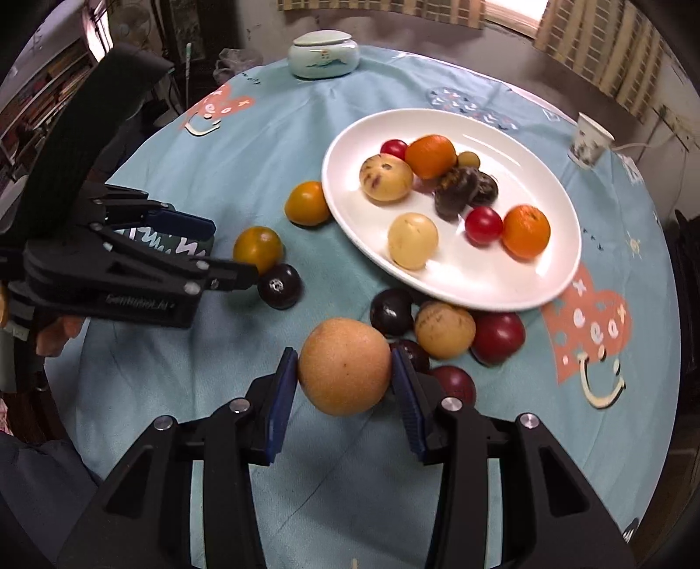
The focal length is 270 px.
> Can you tell how far the spot at x=330, y=444 is from the camera?
15.1 centimeters
> Between the spot at x=315, y=270 and the spot at x=467, y=426, which is further from where the shot was taken?
The spot at x=315, y=270
> In three-dimensional space, how far apart are the spot at x=315, y=270 and the spot at x=309, y=98?
30.7 centimeters
> I'd like the distance from the camera to the spot at x=272, y=103.
34.1 centimeters
> quick check: the spot at x=309, y=98 or the spot at x=217, y=498 closer to cam?
The spot at x=217, y=498
> Could you tell me how far apart the spot at x=217, y=498 and the spot at x=467, y=426 really are?
6.8 centimeters
> Let me check the distance from the spot at x=272, y=103 to the spot at x=532, y=120.
44.7 centimeters
